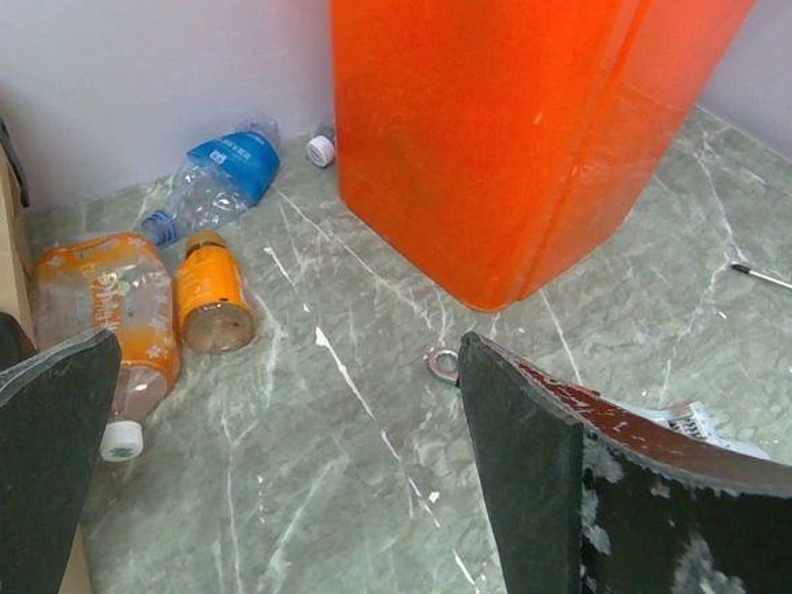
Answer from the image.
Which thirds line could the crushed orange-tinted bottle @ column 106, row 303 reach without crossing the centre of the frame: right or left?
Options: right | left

left

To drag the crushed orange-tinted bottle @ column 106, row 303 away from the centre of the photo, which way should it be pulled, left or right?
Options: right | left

left

